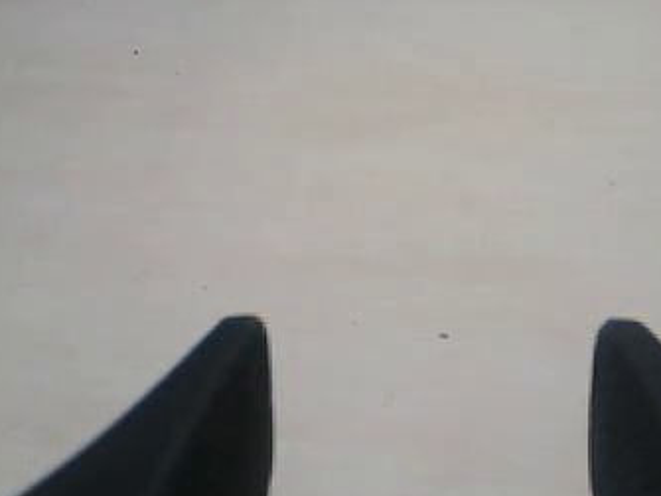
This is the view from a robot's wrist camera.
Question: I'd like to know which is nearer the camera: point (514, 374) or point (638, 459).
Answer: That's point (638, 459).

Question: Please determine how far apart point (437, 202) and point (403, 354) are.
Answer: approx 9.4 cm

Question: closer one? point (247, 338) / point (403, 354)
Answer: Point (247, 338) sits closer.

